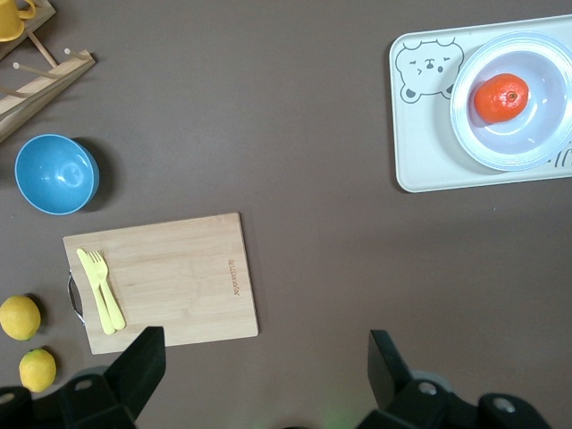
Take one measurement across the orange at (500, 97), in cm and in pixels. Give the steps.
Real size ~ 7.3 cm
Opposite edges: (489, 80), (514, 117)
Apparent size = sqrt((514 - 489)**2 + (117 - 80)**2) = 45 px
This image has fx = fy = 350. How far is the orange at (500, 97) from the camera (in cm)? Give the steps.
Distance from the camera = focal length * real size / apparent size = 350 * 7.3 / 45 = 56.8 cm
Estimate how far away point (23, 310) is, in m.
0.633
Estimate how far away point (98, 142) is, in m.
0.618
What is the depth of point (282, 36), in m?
0.584
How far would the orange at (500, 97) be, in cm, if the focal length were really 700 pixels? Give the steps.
Distance from the camera = focal length * real size / apparent size = 700 * 7.3 / 45 = 113.6 cm
